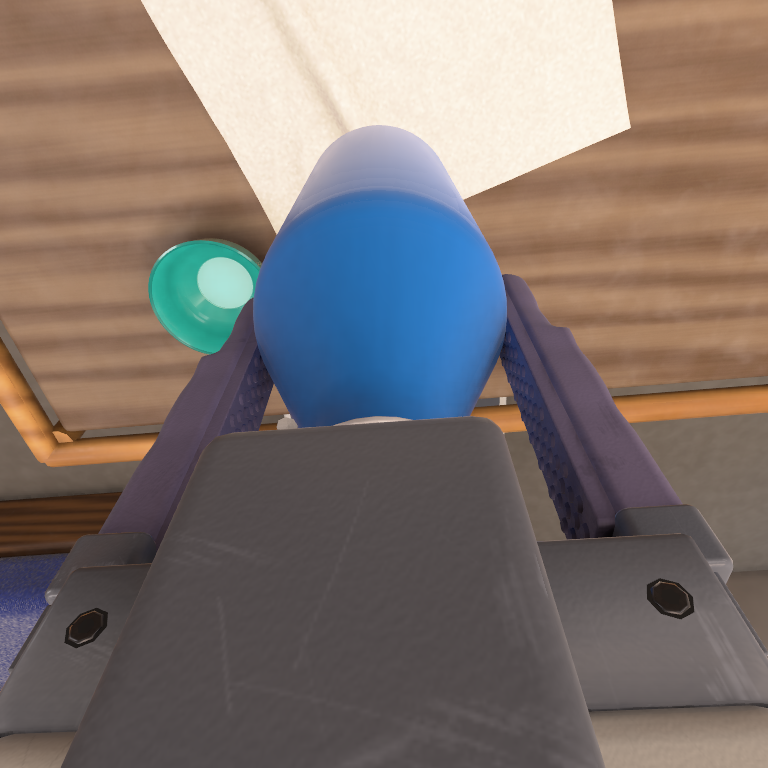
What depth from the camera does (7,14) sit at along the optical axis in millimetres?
406

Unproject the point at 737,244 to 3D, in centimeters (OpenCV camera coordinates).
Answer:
(36.9, -14.5, 52.0)

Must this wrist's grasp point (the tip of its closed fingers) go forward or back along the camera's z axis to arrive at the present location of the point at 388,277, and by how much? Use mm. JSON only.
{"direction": "back", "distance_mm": 62}

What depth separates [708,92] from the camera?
442 millimetres

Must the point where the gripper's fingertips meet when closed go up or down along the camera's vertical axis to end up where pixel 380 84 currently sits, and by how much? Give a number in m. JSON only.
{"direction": "up", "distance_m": 0.236}

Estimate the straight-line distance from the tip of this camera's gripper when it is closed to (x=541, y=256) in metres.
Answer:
0.410

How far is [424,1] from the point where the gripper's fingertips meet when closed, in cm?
37.1

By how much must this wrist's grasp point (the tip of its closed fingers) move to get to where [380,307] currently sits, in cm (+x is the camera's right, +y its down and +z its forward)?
(-0.1, 1.0, -6.6)

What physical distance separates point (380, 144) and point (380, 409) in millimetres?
134

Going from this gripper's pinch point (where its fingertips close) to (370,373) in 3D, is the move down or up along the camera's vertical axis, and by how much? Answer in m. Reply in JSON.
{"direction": "down", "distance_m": 0.023}

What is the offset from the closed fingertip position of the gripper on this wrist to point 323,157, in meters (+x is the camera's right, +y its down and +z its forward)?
(-0.025, -0.069, 0.041)

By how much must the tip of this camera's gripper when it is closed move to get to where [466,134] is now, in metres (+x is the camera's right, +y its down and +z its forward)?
(0.075, -0.204, 0.292)

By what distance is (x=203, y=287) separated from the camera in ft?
1.750

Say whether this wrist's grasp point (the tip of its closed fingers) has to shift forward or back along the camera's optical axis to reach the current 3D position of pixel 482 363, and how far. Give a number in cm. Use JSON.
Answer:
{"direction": "back", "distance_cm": 5.3}

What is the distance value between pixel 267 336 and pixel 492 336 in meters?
0.055

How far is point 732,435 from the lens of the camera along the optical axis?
5.215 ft

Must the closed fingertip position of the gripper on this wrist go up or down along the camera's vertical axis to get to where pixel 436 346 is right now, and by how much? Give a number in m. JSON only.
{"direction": "down", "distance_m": 0.018}

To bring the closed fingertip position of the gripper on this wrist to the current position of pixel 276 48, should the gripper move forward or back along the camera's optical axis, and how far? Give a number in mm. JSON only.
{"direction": "forward", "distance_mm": 253}

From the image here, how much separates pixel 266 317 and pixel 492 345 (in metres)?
0.056

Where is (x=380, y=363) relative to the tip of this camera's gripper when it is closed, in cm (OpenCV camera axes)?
(-0.1, 2.1, -7.4)
